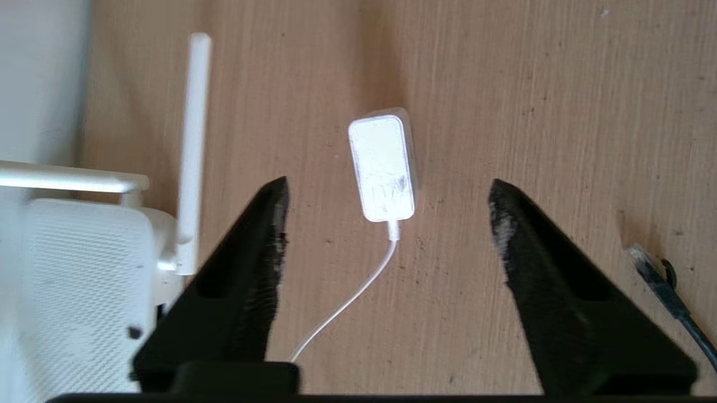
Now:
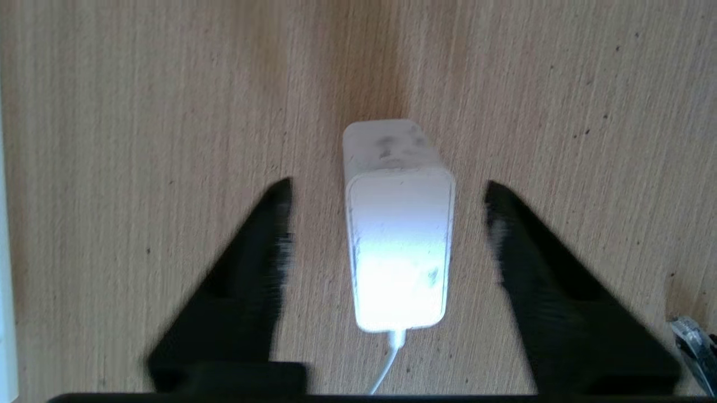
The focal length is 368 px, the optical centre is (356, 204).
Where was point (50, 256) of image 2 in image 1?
[214, 204]
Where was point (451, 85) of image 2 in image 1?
[434, 90]
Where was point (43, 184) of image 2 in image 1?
[215, 165]
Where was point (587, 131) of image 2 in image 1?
[532, 109]
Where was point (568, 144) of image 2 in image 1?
[520, 119]
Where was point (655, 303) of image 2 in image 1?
[610, 234]
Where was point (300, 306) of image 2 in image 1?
[345, 235]
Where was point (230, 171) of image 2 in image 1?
[307, 152]
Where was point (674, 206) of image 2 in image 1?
[612, 157]
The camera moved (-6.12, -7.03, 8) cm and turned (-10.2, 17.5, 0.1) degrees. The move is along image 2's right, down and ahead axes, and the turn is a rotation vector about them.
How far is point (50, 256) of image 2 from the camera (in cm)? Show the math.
In image 1: (214, 204)
Lens distortion: small
Without the rotation = (214, 204) rotated by (10.2, -17.5, -0.1) degrees = (58, 131)
Parallax in y = 131 − 256 = -125 px
Pixels from centre = 131 − 204 = -73 px
Depth = (focal length × move down − pixels from centre × move ahead) / parallax = (368 × (-7.03) − (-73) × 8) / (-125) = (-2587.04 − (-584)) / (-125) = -2003.04 / (-125) = 16.0 cm
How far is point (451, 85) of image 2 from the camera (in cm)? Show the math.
In image 1: (434, 90)
Lens distortion: small
Without the rotation = (434, 90) rotated by (10.2, -17.5, -0.1) degrees = (321, 16)
Parallax in x = 321 − 451 = -130 px
Pixels from centre = 321 − 356 = -35 px
Depth = (focal length × move right − pixels from centre × move ahead) / parallax = (368 × (-6.12) − (-35) × 8) / (-130) = (-2252.16 − (-280)) / (-130) = -1972.16 / (-130) = 15.2 cm
